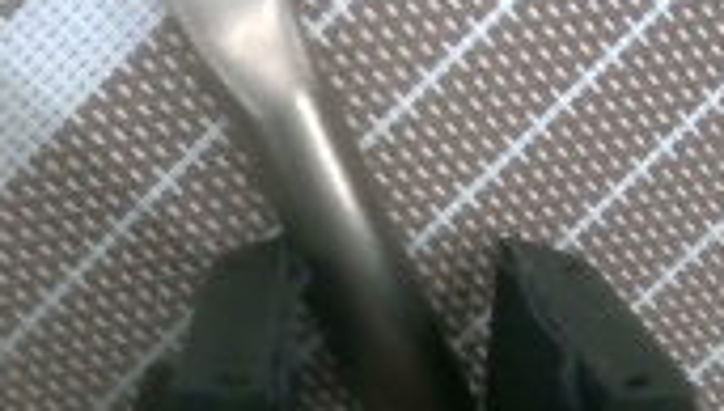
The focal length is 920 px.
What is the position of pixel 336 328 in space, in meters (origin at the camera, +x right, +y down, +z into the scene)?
(-0.003, 0.012, 0.090)

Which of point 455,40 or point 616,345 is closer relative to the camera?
point 616,345

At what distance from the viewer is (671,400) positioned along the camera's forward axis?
6.8 cm

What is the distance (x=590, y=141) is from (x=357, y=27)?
3.1 cm

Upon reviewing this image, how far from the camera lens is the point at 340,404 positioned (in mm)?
98

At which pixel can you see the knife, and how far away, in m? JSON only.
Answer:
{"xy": [264, 103], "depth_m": 0.087}

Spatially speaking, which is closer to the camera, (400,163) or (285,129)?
(285,129)

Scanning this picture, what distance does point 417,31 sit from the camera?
0.347ft

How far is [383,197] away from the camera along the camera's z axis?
0.105 meters

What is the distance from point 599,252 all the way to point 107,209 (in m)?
0.060

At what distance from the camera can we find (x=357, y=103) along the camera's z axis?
0.347ft

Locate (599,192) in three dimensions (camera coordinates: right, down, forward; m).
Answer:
(0.029, -0.001, 0.114)

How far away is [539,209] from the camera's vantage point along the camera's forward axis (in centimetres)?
11.3

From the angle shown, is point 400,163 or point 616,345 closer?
point 616,345

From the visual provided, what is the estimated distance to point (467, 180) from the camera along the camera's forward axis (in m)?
0.111

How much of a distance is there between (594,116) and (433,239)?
24mm

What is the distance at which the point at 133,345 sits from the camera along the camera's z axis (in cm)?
10.6

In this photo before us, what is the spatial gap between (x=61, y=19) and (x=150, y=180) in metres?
0.020
